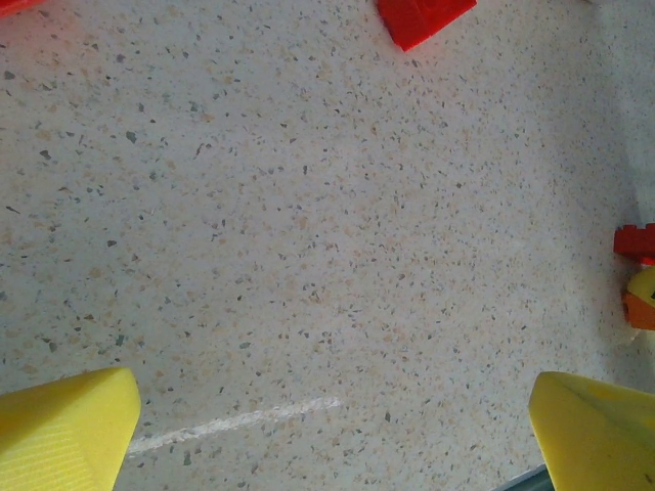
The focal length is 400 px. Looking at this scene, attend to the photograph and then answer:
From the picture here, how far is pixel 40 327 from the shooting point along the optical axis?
5.12 inches

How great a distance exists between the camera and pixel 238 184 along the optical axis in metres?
0.167

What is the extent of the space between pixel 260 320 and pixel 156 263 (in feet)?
0.160

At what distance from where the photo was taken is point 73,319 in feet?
0.442

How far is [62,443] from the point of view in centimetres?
6.9

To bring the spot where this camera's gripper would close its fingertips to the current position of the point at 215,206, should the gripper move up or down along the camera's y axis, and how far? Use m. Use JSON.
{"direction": "up", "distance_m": 0.050}

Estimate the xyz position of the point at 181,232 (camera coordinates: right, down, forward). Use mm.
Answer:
(-57, -5, 154)

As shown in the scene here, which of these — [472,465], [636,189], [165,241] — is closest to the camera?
[165,241]

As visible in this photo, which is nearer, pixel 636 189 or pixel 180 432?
pixel 180 432

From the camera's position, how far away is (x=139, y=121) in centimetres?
14.7

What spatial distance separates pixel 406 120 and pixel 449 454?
19.1 cm

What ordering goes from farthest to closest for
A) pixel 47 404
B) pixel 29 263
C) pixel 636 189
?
pixel 636 189, pixel 29 263, pixel 47 404

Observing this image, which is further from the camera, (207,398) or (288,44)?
(288,44)

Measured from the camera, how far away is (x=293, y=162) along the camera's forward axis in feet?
0.593

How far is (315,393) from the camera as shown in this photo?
183 mm

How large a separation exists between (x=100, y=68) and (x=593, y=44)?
37.2 centimetres

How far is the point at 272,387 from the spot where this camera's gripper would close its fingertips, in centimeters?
8.7

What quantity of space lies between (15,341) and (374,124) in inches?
6.86

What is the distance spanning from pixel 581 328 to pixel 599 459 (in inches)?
11.06

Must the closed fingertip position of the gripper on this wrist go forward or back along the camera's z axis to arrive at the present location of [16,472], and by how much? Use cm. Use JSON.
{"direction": "back", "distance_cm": 3.3}

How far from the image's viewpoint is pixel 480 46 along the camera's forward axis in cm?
25.2

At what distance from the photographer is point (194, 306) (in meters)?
0.156

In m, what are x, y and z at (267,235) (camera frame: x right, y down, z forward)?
(-0.026, -0.004, 0.173)

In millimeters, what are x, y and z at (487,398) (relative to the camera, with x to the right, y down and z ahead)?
(100, 96, 246)

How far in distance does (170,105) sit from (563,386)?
0.509 feet

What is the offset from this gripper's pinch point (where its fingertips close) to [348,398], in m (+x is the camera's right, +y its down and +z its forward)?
(0.009, 0.040, 0.099)

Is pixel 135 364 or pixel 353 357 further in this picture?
pixel 353 357
